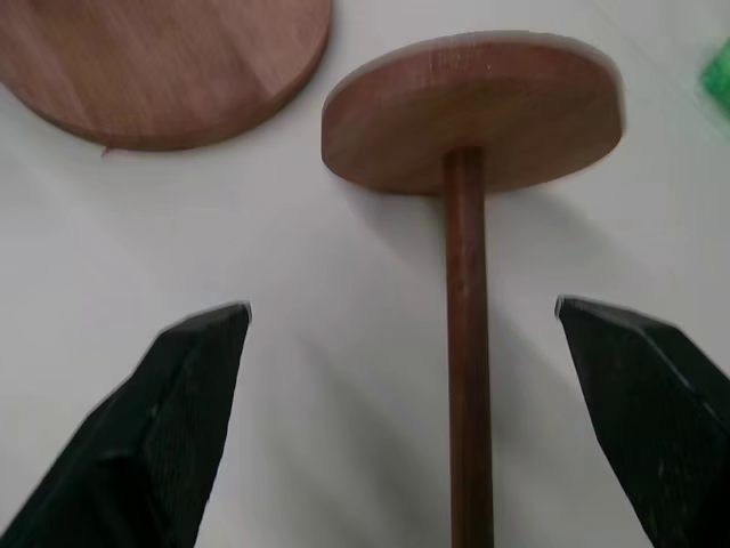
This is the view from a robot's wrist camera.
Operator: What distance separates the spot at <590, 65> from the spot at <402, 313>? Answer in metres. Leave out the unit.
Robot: 0.101
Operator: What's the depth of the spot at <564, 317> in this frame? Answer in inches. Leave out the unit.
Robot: 3.9
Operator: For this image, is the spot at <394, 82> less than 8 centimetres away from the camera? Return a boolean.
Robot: false
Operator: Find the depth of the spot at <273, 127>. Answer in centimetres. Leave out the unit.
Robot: 19.1
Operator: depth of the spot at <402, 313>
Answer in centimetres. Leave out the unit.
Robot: 17.5
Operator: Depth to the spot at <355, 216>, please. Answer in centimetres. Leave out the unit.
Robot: 18.5
